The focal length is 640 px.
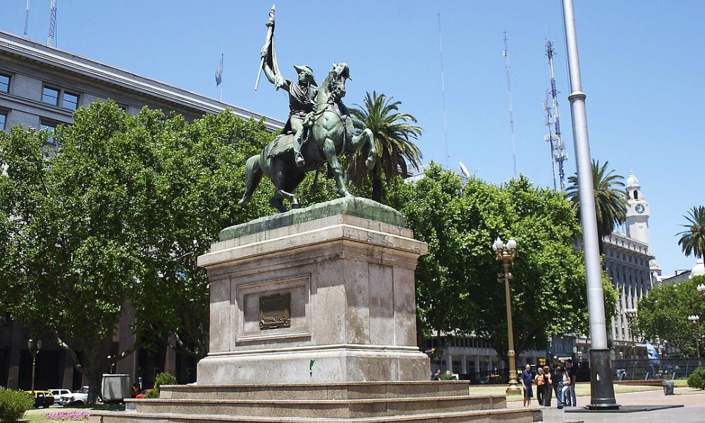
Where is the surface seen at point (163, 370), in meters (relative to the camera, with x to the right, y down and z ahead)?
(-15.54, 13.05, 52.84)

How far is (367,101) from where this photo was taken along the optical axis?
40.8m

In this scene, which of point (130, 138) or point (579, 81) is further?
point (130, 138)

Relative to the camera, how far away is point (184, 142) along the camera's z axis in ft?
113

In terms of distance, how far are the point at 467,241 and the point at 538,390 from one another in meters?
17.5

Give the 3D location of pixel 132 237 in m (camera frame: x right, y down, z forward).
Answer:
(-10.50, 1.26, 30.77)

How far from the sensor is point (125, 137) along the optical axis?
32.2 meters

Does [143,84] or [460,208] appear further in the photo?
[143,84]

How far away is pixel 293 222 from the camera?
13.3 metres

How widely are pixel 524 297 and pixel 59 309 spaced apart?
1158 inches

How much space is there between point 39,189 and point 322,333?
88.1 ft

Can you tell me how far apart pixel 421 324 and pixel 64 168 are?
898 inches

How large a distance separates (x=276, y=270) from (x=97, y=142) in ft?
78.1

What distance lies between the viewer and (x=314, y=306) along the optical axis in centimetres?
1226

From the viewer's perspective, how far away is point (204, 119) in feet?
123

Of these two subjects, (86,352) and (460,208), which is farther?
(460,208)

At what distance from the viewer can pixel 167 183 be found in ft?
102

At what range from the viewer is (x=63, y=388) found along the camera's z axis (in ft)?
149

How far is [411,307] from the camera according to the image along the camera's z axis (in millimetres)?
13328

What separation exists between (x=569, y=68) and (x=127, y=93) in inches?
1626

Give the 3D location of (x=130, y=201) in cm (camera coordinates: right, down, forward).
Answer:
(-1071, -49, 3098)

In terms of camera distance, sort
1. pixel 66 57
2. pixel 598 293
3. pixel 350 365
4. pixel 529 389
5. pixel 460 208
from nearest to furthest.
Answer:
pixel 350 365 < pixel 598 293 < pixel 529 389 < pixel 460 208 < pixel 66 57

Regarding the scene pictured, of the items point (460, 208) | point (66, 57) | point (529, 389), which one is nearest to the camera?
point (529, 389)
